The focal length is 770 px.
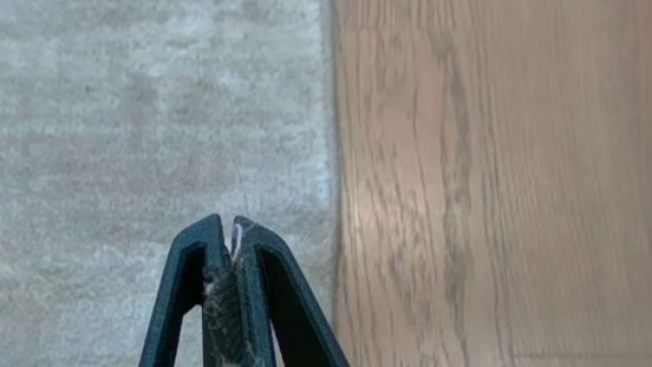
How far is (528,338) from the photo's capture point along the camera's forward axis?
68.4 cm

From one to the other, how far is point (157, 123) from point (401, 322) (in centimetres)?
27.2

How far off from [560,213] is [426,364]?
0.594ft

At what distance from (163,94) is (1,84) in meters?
0.147

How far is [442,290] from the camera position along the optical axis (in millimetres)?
684

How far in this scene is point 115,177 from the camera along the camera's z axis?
25.81 inches

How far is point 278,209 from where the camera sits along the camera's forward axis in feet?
2.160

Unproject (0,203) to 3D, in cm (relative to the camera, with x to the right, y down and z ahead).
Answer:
(-27.8, 1.5, 63.1)

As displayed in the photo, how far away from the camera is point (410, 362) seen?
0.659 m

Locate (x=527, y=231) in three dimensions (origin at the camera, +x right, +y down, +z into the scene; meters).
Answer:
(0.169, 0.045, 0.715)

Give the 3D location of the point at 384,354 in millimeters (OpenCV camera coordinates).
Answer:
(48, 144, 657)

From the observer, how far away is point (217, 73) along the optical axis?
70.4 cm

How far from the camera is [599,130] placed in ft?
2.491

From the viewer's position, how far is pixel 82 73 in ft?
2.241

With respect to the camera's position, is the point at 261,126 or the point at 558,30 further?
the point at 558,30

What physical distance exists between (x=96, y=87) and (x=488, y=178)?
35.5 centimetres

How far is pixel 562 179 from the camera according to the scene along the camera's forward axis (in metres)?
0.737

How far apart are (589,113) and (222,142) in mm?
330

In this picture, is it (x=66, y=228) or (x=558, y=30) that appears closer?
(x=66, y=228)

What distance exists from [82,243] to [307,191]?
19.8 cm
